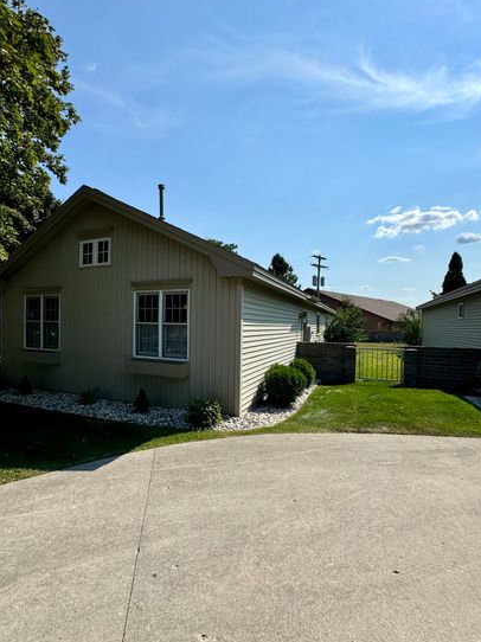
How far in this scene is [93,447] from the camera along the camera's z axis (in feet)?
19.1

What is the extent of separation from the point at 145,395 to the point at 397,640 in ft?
21.7

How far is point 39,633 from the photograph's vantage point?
2177 mm

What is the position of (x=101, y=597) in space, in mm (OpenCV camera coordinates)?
(-987, 1958, 2496)

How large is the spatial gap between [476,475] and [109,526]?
4617 millimetres

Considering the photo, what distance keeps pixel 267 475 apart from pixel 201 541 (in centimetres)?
168

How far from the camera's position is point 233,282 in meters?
7.58

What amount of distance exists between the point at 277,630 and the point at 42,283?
1051 cm

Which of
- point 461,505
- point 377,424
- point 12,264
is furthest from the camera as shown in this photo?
point 12,264

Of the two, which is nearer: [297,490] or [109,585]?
[109,585]

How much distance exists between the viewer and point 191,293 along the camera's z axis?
7.98 m

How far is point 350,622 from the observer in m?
2.33

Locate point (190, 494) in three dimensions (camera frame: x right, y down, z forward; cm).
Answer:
(-59, 201, 415)

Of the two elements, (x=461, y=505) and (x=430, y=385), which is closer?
(x=461, y=505)

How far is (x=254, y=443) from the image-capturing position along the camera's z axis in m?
6.09

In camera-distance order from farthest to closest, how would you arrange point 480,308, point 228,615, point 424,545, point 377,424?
point 480,308 → point 377,424 → point 424,545 → point 228,615

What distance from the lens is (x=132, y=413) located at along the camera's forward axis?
307 inches

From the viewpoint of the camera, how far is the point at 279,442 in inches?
243

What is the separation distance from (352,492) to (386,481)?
2.05 feet

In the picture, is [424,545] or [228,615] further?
[424,545]

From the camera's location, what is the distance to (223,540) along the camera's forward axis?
3235mm

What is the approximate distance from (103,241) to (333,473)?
25.3ft

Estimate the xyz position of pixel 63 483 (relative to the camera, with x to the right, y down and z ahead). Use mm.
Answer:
(-2218, 2038, 4419)
